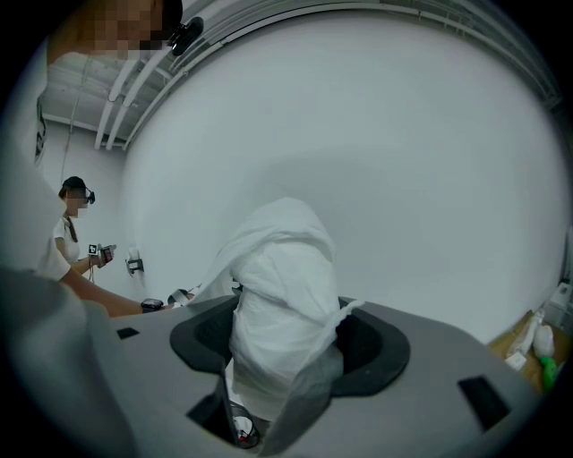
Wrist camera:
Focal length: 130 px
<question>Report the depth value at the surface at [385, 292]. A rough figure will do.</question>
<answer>11 inches</answer>
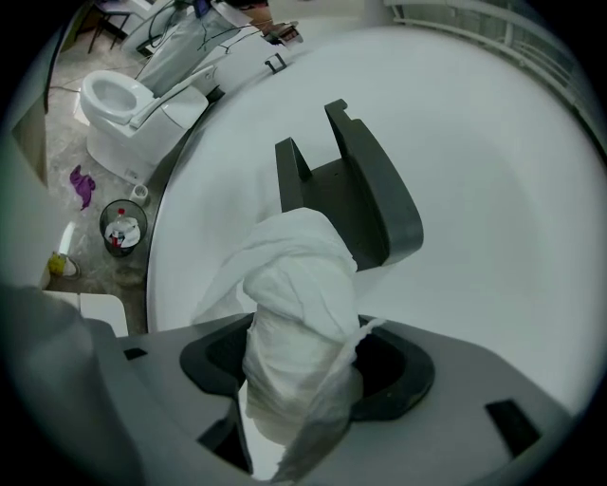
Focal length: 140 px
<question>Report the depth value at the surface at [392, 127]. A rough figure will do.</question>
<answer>7 inches</answer>
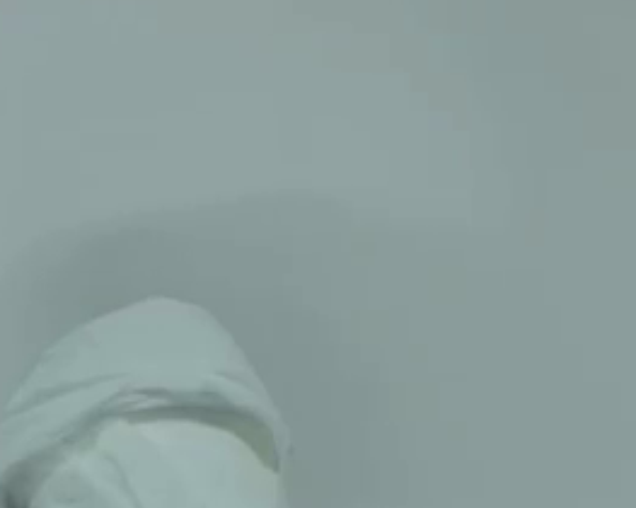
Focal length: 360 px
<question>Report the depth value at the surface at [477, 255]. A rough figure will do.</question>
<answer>17 inches</answer>
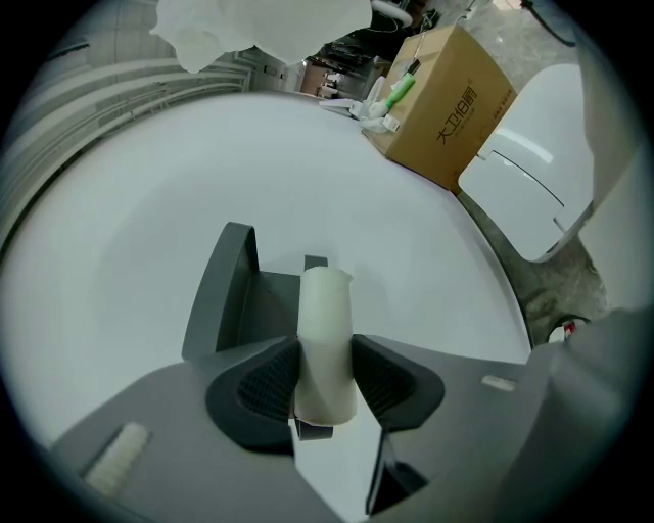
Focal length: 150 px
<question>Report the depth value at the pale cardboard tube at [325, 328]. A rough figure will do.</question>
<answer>4 inches</answer>
